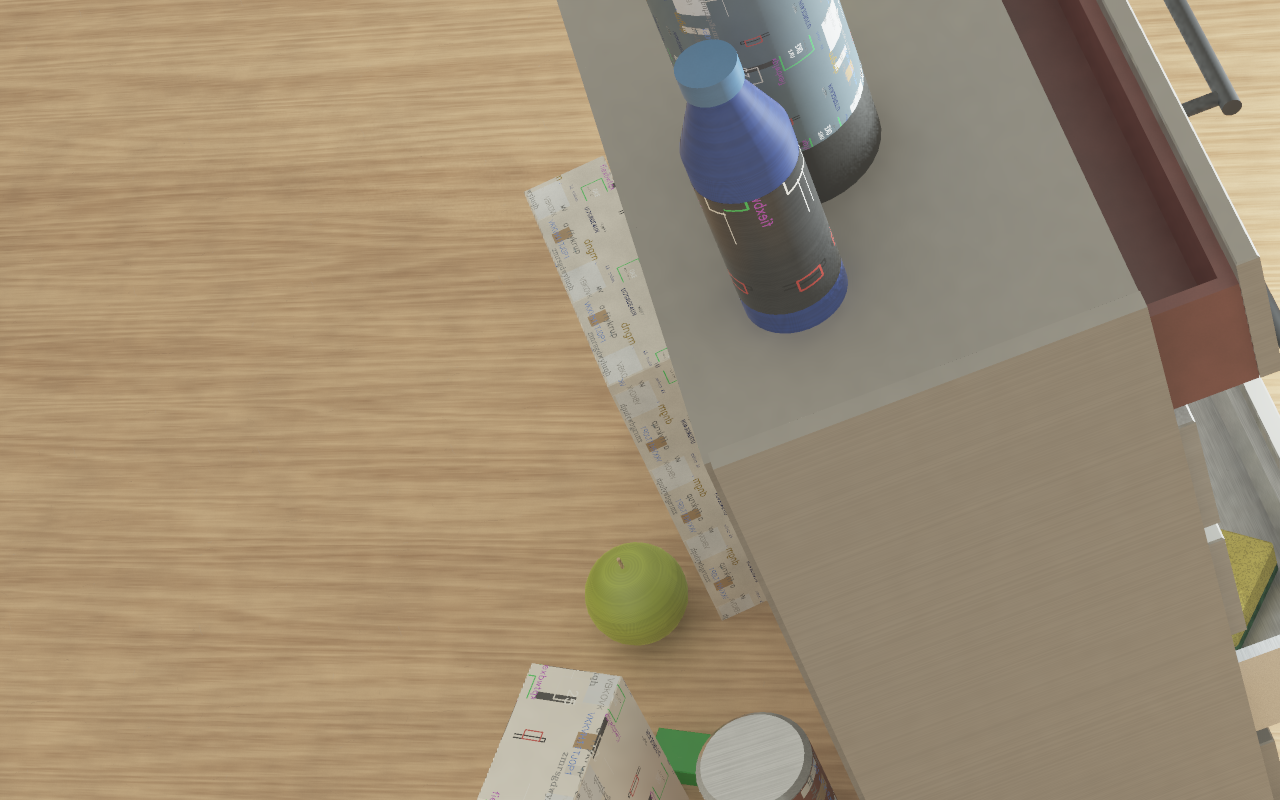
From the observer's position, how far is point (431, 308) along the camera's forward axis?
7.544 feet

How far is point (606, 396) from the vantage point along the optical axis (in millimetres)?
2194

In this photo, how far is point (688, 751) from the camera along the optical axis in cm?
196.3

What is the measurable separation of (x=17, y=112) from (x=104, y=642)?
0.60 m

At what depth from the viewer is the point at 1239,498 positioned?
6.024ft

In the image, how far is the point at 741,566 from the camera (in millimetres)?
2005

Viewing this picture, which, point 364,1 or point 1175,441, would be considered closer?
point 1175,441

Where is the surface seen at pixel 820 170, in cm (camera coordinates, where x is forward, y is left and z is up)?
(149.7, -9.0, 11.5)

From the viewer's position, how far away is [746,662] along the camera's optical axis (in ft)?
6.61

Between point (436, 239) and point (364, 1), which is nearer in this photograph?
point (436, 239)

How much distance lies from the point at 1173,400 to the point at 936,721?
241mm

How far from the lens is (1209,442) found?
1.87 m

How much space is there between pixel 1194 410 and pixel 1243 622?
262mm

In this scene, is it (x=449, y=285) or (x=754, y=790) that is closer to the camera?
(x=754, y=790)

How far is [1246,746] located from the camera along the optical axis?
171.4 cm

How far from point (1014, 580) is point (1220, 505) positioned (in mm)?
333

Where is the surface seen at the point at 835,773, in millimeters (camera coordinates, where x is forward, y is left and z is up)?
(1941, -127, -242)
